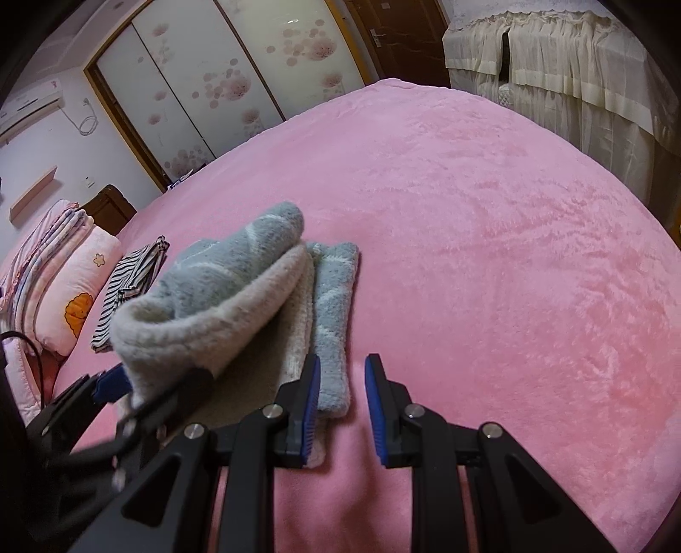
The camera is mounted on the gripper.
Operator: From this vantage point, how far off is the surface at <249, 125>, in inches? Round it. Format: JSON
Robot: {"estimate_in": 69}
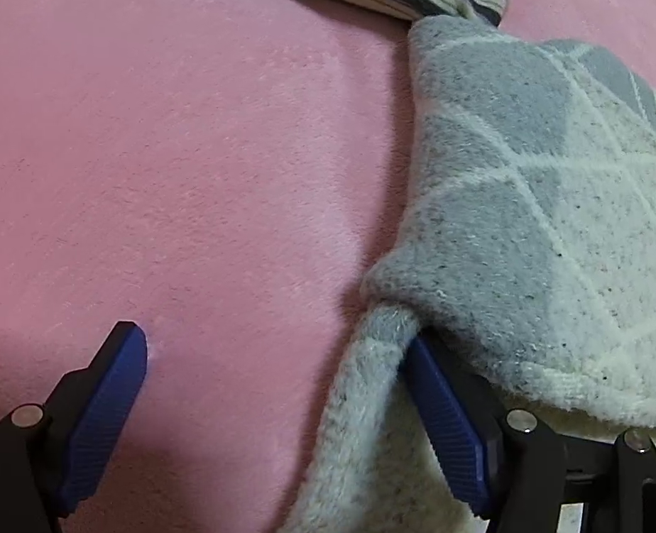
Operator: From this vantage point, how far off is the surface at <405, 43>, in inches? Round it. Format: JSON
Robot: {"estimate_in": 7}
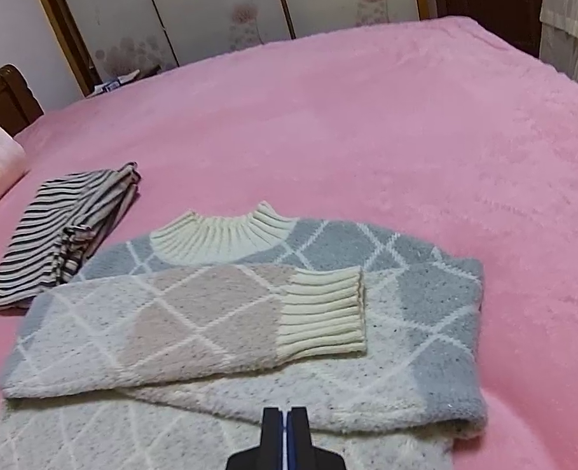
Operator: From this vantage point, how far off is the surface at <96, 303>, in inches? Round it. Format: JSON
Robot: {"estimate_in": 15}
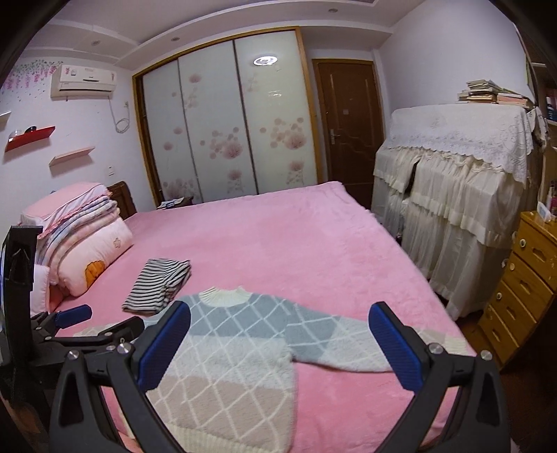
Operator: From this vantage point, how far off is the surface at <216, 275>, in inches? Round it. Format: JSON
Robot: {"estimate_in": 31}
